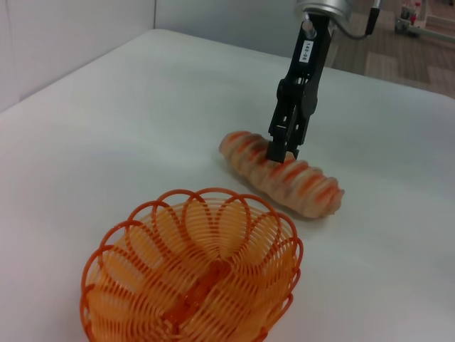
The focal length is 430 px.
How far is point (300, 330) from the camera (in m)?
0.331
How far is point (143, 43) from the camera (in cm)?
79.4
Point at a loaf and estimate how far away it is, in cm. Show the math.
Position in the image: (298, 184)
Opposite edges: (221, 142), (338, 208)
Size in the image = sqrt((338 - 221)**2 + (208 - 142)**2) = 134 px
Physical size ~ 14.3 cm
Distance from the camera = focal length * physical size / size in the image = 430 * 14.3 / 134 = 45.9 cm
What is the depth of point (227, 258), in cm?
36.0
